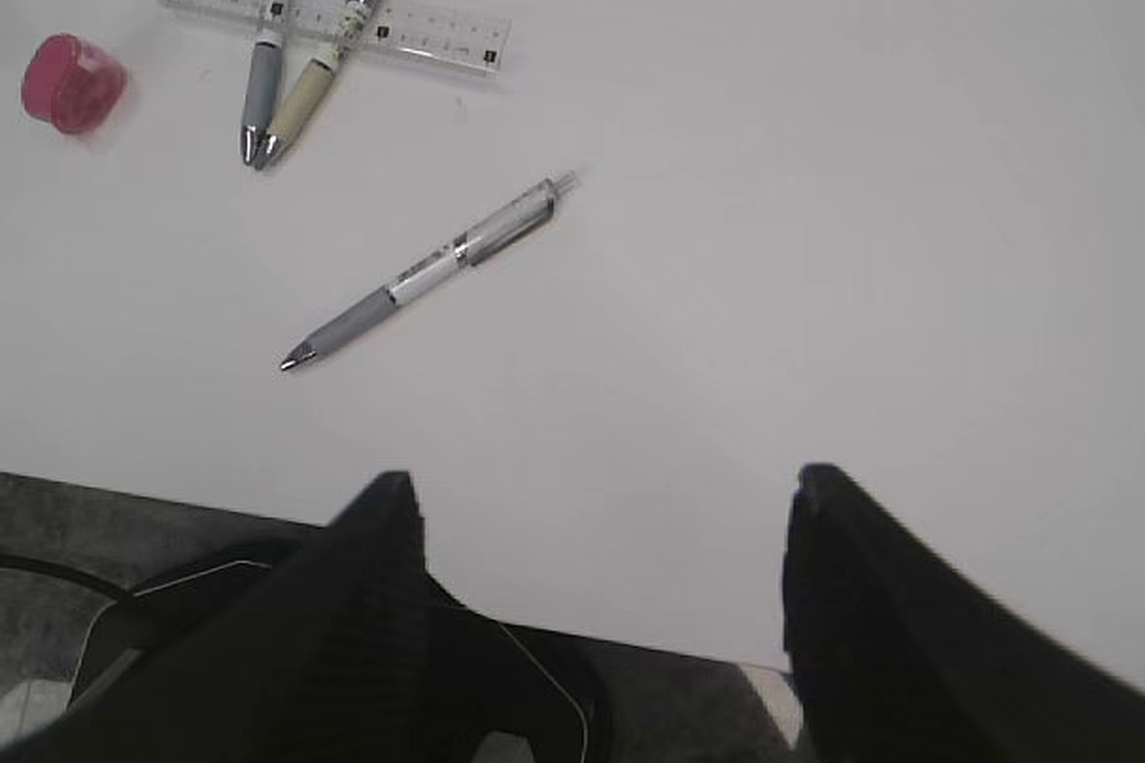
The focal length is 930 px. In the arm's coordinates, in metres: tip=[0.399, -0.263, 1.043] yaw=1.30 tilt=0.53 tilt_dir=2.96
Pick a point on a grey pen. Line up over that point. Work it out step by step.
Grey pen: pixel (514, 221)
Going straight down, the gripper lands at: (621, 426)
Gap right in the image ≈ -0.045 m
Gap up in the image ≈ 0.088 m
Image right, in the arm's axes = (cos(yaw), sin(yaw)) = (cos(1.30), sin(1.30)) = (0.267, 0.964)
Image up, in the arm's axes = (-sin(yaw), cos(yaw)) = (-0.964, 0.267)
Move = gap right · image right + gap up · image up = -0.045 · (0.267, 0.964) + 0.088 · (-0.964, 0.267) = (-0.097, -0.020) m
New position = tip + move = (0.399, -0.263) + (-0.097, -0.020) = (0.302, -0.283) m
Length of the move = √((-0.097)² + (-0.020)²) = 0.099 m
Lined up before moving (within 0.02 m)? 0.099 ≥ 0.02, so no
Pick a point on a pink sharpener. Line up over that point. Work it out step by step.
Pink sharpener: pixel (72, 82)
Going straight down, the gripper lands at: (621, 426)
Gap right in the image ≈ -0.234 m
Gap up in the image ≈ 0.150 m
Image right, in the arm's axes = (cos(yaw), sin(yaw)) = (cos(1.30), sin(1.30)) = (0.267, 0.964)
Image up, in the arm's axes = (-sin(yaw), cos(yaw)) = (-0.964, 0.267)
Move = gap right · image right + gap up · image up = -0.234 · (0.267, 0.964) + 0.150 · (-0.964, 0.267) = (-0.207, -0.186) m
New position = tip + move = (0.399, -0.263) + (-0.207, -0.186) = (0.192, -0.449) m
Length of the move = √((-0.207)² + (-0.186)²) = 0.278 m
Lined up before moving (within 0.02 m)? 0.278 ≥ 0.02, so no
